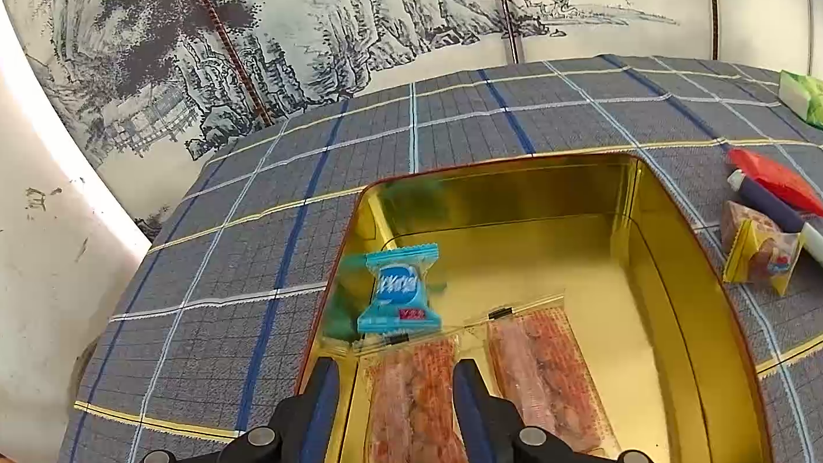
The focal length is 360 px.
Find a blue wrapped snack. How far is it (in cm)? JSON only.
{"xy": [399, 289], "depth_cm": 18.4}
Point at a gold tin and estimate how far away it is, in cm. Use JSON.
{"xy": [688, 242], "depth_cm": 12.8}
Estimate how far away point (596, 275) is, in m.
0.184
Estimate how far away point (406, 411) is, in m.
0.143
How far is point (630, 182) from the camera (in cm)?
17.7
